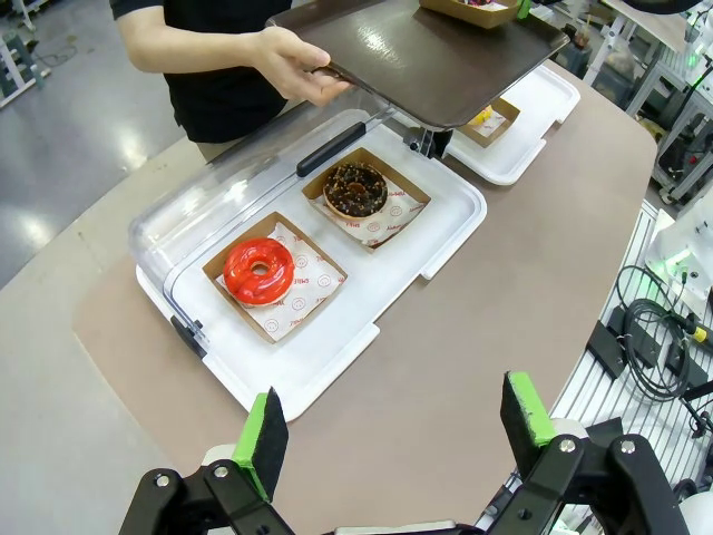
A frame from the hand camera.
1. Estimate depth: the point at (672, 181).
[a] 99.2 centimetres [b] 193.9 centimetres
[b]
2. If you measured straight from the point at (392, 381) to the point at (570, 59) with a ruler, what would you get?
[a] 2071.6 centimetres [b] 1033.0 centimetres [c] 515.1 centimetres [d] 256.9 centimetres
[d]
3. What distance is the point at (646, 380) from the camera at?
[a] 237.1 centimetres [b] 63.7 centimetres [c] 122.9 centimetres [d] 33.0 centimetres
[b]
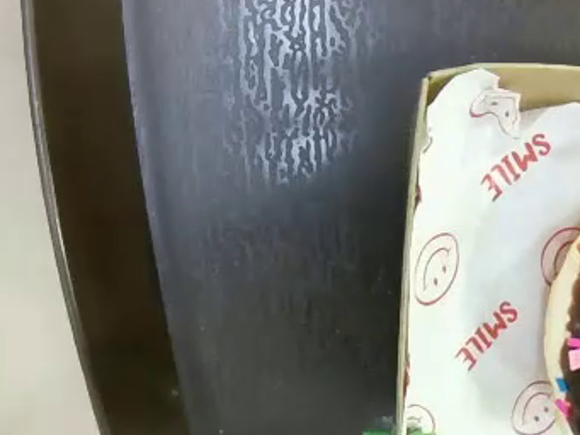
4. Estimate depth: the point at (26, 133).
[a] 40.0 centimetres [b] 18.9 centimetres [c] 58.2 centimetres [d] 27.5 centimetres
[a]
5. If you measured straight from the point at (238, 250) to the point at (342, 17) with a ruler, what would you get?
[a] 33.6 centimetres [b] 15.6 centimetres
[b]
6. What distance is the point at (21, 381) from the camera at?
[a] 64.9 centimetres [b] 44.0 centimetres [c] 20.3 centimetres [d] 29.9 centimetres
[b]
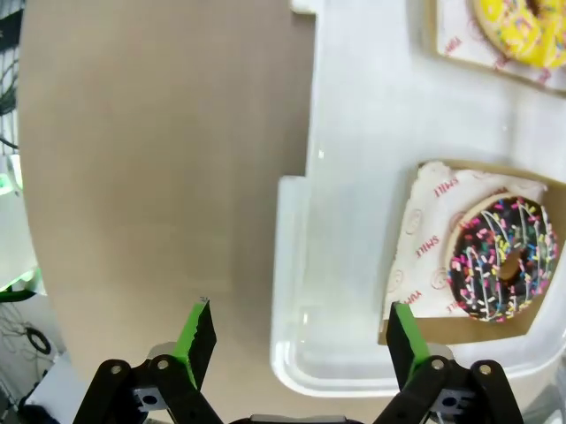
7. Estimate depth: the point at (70, 410).
[a] 197.1 centimetres [b] 114.5 centimetres [c] 66.5 centimetres
[b]
8. If you measured straight from the point at (70, 410) to the point at (453, 221) with a ruler, what would you get?
[a] 180.7 centimetres [b] 289.5 centimetres [c] 463.9 centimetres [d] 112.8 centimetres
[a]
9. What distance is the point at (453, 221) from the camera at?
[a] 20.7 centimetres [b] 43.8 centimetres
[a]
